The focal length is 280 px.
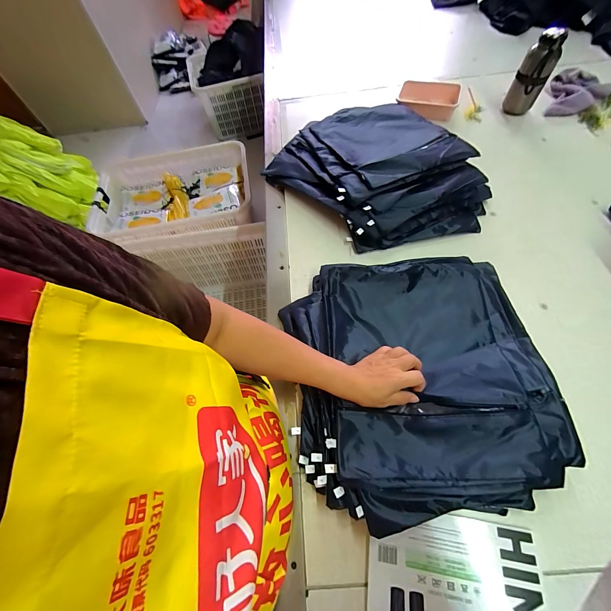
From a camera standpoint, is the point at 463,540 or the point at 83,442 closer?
the point at 83,442

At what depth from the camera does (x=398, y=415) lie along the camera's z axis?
1.369 feet

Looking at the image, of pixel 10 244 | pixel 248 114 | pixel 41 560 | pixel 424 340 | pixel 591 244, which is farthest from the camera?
pixel 248 114

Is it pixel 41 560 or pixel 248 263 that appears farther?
pixel 248 263

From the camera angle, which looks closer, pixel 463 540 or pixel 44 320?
pixel 44 320

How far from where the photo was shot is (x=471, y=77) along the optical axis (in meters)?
0.94

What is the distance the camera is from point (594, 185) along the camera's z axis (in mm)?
634

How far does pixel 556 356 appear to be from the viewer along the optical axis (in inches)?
18.35

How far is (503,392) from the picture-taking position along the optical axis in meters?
0.40

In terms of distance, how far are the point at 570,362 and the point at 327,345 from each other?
1.330 feet

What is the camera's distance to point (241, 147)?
1490 millimetres

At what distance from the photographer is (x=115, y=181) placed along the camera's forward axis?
158.5 centimetres

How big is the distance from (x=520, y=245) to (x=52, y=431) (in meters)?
0.76

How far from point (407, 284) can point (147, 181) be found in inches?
64.53

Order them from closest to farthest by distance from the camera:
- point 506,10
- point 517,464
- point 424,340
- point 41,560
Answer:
point 41,560 < point 517,464 < point 424,340 < point 506,10

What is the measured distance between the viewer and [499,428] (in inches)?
14.85

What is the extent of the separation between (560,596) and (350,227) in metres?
0.63

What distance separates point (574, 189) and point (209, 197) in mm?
1444

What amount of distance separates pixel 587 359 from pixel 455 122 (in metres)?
0.70

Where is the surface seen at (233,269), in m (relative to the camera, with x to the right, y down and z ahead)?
(-0.376, -0.187, 1.448)

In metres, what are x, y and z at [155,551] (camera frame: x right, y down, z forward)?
(-0.089, 0.146, 0.163)

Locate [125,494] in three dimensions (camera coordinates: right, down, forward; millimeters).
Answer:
(-101, 106, 155)

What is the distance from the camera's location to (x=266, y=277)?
1507mm
